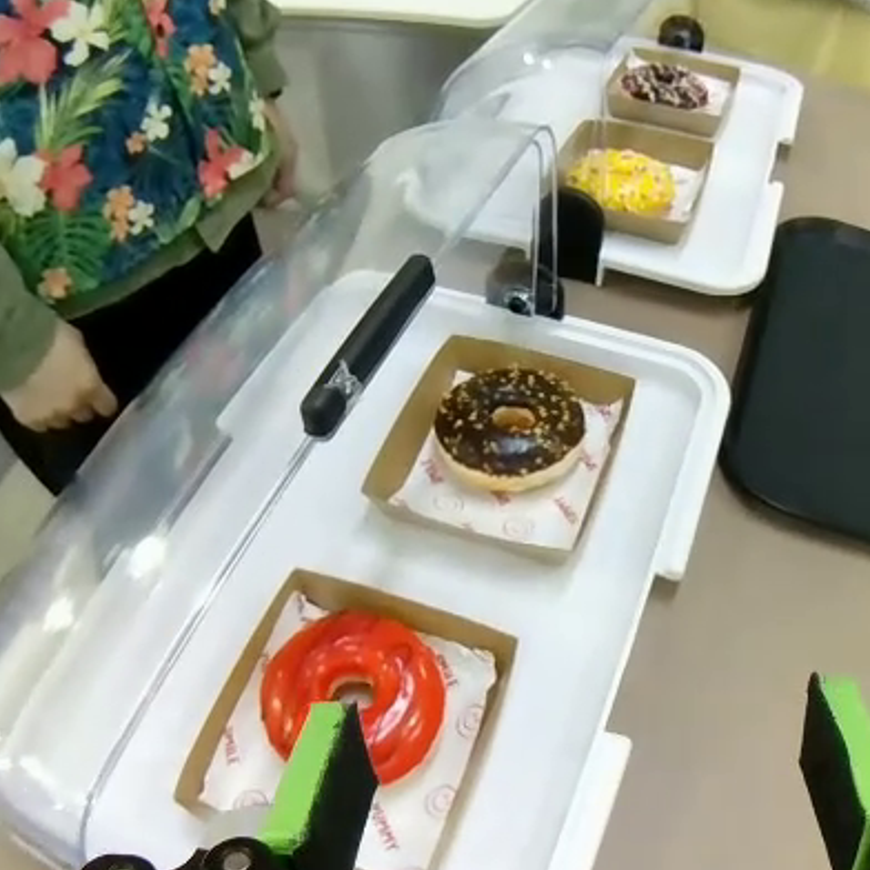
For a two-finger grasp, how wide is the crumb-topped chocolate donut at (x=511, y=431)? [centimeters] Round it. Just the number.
9
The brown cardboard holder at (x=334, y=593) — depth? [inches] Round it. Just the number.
17
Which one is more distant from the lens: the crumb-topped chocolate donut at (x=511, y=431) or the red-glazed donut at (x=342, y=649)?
crumb-topped chocolate donut
